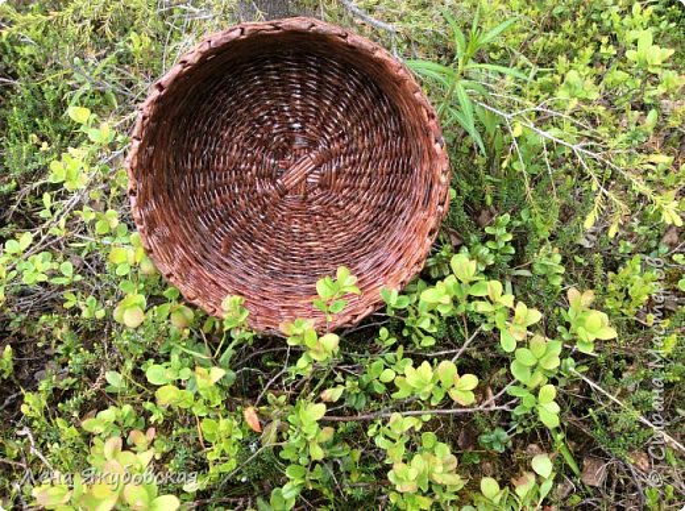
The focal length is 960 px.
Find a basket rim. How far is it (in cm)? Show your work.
Pixel: (352, 44)
Opposite edges: (141, 104), (447, 199)
Size in pixels = √((447 - 141)² + (199 - 104)²) = 320 px
True size ≈ 25.8 cm
Depth = focal length · true size / size in pixels = 960 · 25.8 / 320 = 77.4 cm
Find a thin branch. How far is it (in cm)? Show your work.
Pixel: (415, 412)
Opposite edges: (322, 419), (510, 407)
Size in pixels = √((510 - 322)² + (419 - 407)²) = 188 px
True size ≈ 14.7 cm
Depth = focal length · true size / size in pixels = 960 · 14.7 / 188 = 75.1 cm
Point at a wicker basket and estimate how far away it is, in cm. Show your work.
Pixel: (286, 171)
Opposite edges: (131, 177), (447, 163)
Size in pixels = √((447 - 131)² + (177 - 163)²) = 316 px
True size ≈ 29.8 cm
Depth = focal length · true size / size in pixels = 960 · 29.8 / 316 = 90.5 cm
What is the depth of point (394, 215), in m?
0.887
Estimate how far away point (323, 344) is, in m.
0.728
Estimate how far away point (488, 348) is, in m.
0.836
